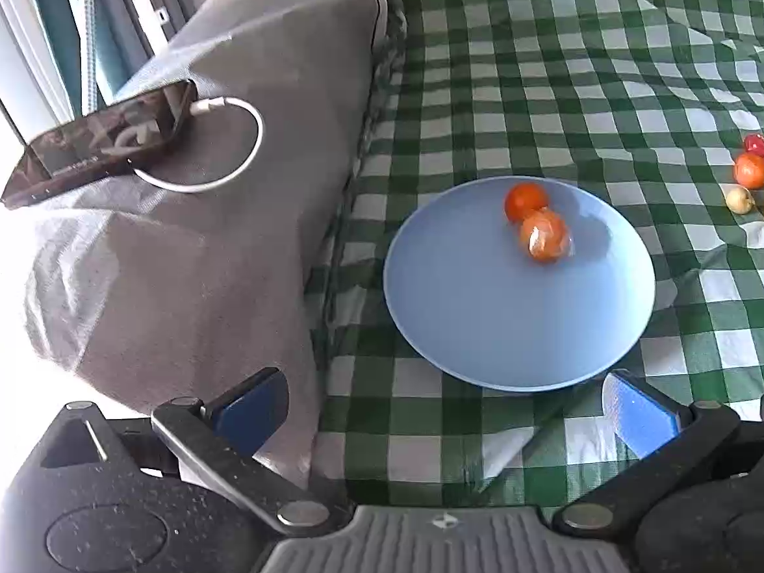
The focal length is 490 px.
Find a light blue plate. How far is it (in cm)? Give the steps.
Pixel: (500, 319)
Edges: (383, 273), (653, 295)
Size in pixels = √((653 − 383)² + (295 − 273)²) = 271 px
Physical size ≈ 19.3 cm
Depth = focal length × physical size / size in pixels = 490 × 19.3 / 271 = 34.9 cm
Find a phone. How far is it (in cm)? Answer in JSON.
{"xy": [128, 134], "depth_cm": 24.6}
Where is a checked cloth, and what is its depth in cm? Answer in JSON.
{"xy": [609, 2], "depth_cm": 55.9}
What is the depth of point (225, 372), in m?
0.226
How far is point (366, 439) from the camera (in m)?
0.287
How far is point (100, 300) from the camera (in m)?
0.193
